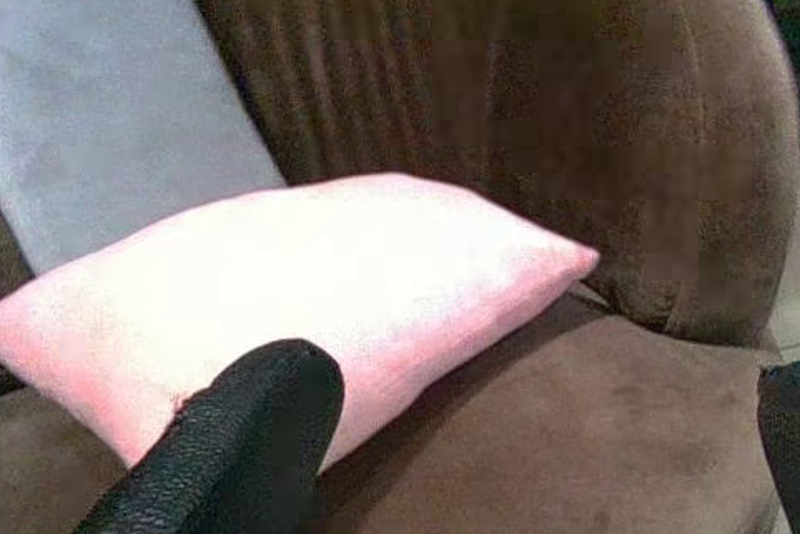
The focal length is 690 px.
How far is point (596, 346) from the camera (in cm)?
57.6
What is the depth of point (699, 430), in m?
0.494
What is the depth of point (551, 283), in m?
0.554
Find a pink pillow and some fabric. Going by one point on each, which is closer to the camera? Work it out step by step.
Pink pillow: pixel (403, 273), depth ≈ 49.4 cm
Fabric: pixel (103, 123), depth ≈ 58.2 cm
Comparison: 49.4 < 58.2
Answer: pink pillow
